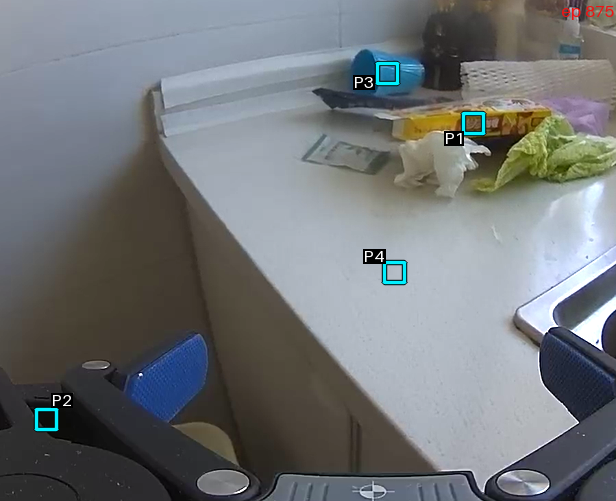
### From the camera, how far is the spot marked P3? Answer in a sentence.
The depth of the spot marked P3 is 23.9 in.

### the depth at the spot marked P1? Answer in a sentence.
The distance between the lens and the spot marked P1 is 16.8 in.

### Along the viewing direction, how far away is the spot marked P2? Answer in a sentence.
The spot marked P2 sits 3.3 in from the camera.

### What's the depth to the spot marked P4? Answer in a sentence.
Looking through the camera, the spot marked P4 is about 13.7 in away.

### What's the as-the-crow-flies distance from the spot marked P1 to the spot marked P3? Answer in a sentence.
Measured point to point, the spot marked P1 and the spot marked P3 are 8.5 in apart.

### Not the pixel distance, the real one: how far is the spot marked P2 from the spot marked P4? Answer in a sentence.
The distance of the spot marked P2 from the spot marked P4 is about 11.3 in.

